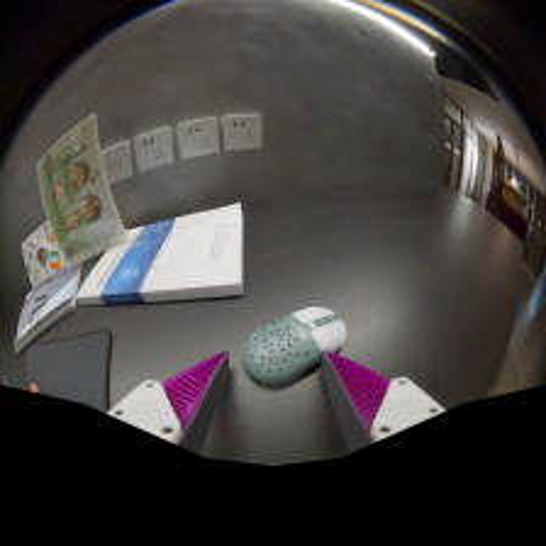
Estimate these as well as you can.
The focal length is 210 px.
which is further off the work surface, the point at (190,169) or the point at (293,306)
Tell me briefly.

The point at (190,169) is higher.

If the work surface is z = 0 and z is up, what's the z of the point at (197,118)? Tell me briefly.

Its height is 0.240 m.

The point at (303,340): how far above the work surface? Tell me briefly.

Its height is 0.034 m.

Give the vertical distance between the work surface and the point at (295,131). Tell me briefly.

Its height is 0.188 m.

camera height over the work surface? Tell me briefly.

It's 0.193 m up.

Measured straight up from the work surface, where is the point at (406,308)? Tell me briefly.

It's 0.000 m up.

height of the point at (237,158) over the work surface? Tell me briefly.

Its height is 0.125 m.

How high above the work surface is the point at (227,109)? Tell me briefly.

Its height is 0.251 m.

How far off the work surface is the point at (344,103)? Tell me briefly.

Its height is 0.289 m.

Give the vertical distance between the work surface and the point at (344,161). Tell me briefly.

Its height is 0.107 m.

